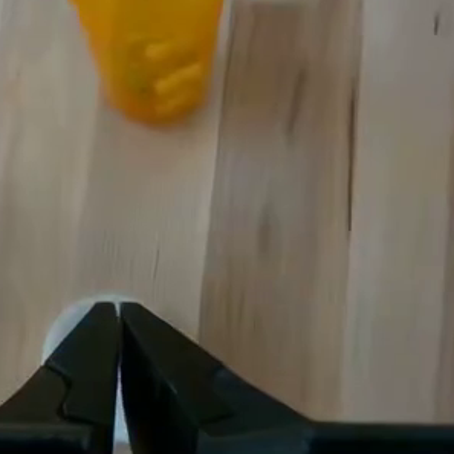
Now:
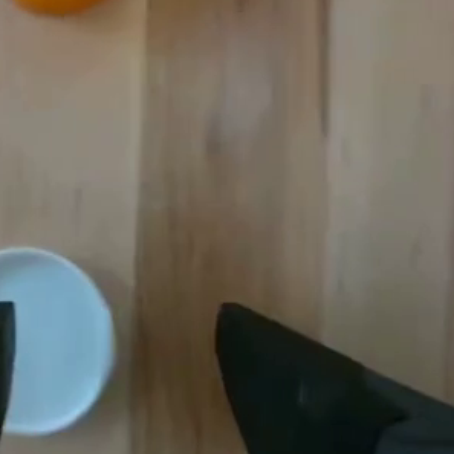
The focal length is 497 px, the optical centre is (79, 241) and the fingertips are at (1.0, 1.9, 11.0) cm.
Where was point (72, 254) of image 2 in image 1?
[150, 304]
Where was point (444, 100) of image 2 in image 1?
[437, 214]
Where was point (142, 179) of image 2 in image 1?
[208, 252]
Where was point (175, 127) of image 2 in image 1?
[235, 216]
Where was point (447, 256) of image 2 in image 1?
[437, 334]
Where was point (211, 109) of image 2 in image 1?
[264, 206]
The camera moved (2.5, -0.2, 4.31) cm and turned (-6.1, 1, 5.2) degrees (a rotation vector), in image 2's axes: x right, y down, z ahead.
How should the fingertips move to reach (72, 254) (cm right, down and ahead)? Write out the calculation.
Same point in image 1: (150, 304)
Lens distortion: small
Without the rotation = (150, 304) rotated by (6.1, -1, -5.2) degrees = (144, 245)
Disparity in x = 144 - 72 = 72 px
Pixels from centre = 144 - 79 = 65 px
Depth = (focal length × move right - pixels from centre × move ahead) / disparity = (497 × 2.5 - 65 × 4.31) / 72 = (1242.5 - 280.15) / 72 = 962.35 / 72 = 13.4 cm
Right of the camera = (x - centre x) × depth / focal length = (72 - 79) × 13.4 / 497 = -0.2 cm
Down from the camera = (y - centre y) × depth / focal length = (254 - 241) × 13.4 / 497 = 0.4 cm
Offset = (right, down, depth) - fingertips = (-0.2, 0.4, 13.4) - (1.0, 1.9, 11.0) = (-1.2, -1.5, 2.4) cm
If I closed now, would that point be between the fingertips? no
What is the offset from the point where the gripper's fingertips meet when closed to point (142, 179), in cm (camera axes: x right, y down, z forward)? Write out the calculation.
Same point in image 1: (208, 252)
Lens distortion: small
Without the rotation = (208, 252) rotated by (6.1, -1, -5.2) degrees = (197, 188)
Disparity in x = 197 - 142 = 55 px
Pixels from centre = 197 - 79 = 118 px
Depth = (focal length × move right - pixels from centre × move ahead) / disparity = (497 × 2.5 - 118 × 4.31) / 55 = (1242.5 - 508.58) / 55 = 733.92 / 55 = 13.3 cm
Right of the camera = (x - centre x) × depth / focal length = (142 - 79) × 13.3 / 497 = 1.7 cm
Down from the camera = (y - centre y) × depth / focal length = (179 - 241) × 13.3 / 497 = -1.7 cm
Offset = (right, down, depth) - fingertips = (1.7, -1.7, 13.3) - (1.0, 1.9, 11.0) = (0.7, -3.6, 2.3) cm
If I closed now, would that point be between the fingertips? no
